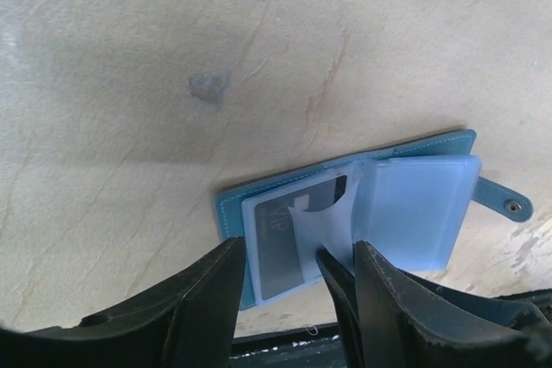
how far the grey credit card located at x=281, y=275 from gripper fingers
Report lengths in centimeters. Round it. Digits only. 9
